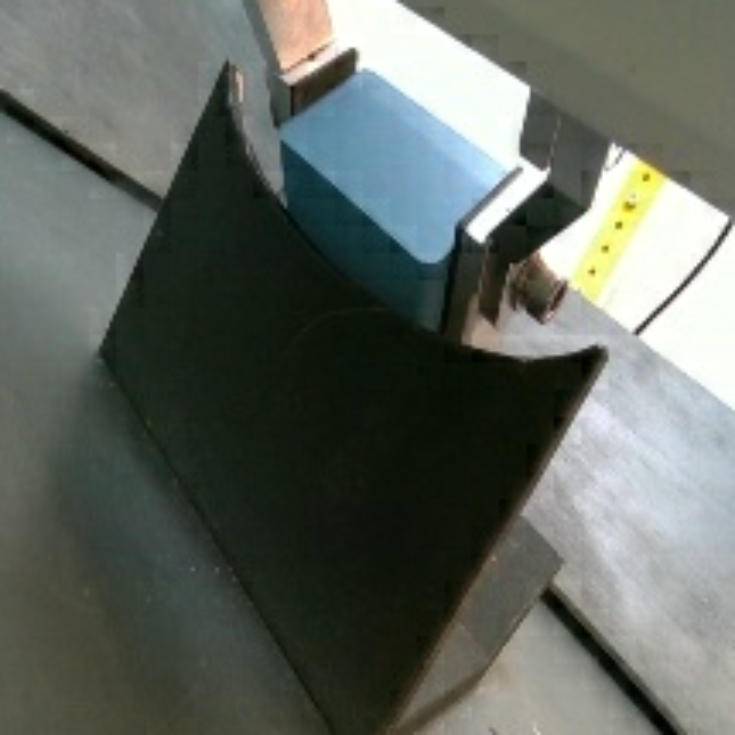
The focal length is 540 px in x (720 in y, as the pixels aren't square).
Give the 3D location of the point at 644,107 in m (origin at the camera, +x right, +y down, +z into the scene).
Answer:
(0.034, -0.024, 0.067)

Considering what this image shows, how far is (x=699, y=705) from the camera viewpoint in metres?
0.267

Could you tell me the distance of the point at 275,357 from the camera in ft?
0.417

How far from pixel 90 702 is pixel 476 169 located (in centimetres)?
10.8

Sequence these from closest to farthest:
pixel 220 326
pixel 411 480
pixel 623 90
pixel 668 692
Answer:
1. pixel 623 90
2. pixel 411 480
3. pixel 220 326
4. pixel 668 692

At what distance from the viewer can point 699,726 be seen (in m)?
0.262

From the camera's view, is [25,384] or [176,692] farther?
[25,384]

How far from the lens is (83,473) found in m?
0.112

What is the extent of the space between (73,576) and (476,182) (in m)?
0.100

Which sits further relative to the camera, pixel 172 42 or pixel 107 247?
pixel 172 42

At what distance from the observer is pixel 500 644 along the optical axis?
0.169 metres

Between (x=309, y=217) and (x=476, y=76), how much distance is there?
62.0cm

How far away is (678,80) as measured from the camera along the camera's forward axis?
0.207ft

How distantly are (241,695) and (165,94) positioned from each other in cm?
38.1

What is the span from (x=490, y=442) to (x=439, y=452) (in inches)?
0.40

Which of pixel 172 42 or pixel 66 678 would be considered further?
pixel 172 42

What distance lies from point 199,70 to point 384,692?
1.378 ft

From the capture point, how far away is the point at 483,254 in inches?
4.18

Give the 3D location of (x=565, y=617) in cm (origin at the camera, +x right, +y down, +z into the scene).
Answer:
(11.1, 10.5, 29.7)

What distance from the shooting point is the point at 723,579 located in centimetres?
30.8

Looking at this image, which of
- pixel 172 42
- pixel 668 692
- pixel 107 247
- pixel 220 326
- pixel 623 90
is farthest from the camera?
pixel 172 42

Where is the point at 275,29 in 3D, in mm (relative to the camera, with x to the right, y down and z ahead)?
(-22, -59, 126)

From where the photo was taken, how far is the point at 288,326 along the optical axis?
0.126 m
